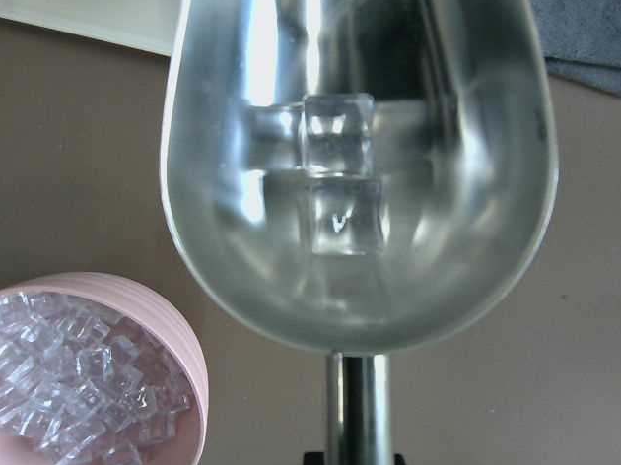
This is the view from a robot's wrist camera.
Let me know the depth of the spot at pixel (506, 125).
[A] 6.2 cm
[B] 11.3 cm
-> [B] 11.3 cm
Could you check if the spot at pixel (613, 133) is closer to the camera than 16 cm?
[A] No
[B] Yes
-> [A] No
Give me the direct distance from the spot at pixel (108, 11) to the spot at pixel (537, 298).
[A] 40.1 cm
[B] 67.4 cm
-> [A] 40.1 cm
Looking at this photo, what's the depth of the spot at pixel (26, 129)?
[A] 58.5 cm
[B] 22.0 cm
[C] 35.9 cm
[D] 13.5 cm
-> [C] 35.9 cm
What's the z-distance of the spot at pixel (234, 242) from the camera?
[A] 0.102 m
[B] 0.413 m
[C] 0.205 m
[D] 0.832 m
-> [A] 0.102 m
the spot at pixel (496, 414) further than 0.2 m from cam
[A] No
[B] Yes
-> [B] Yes
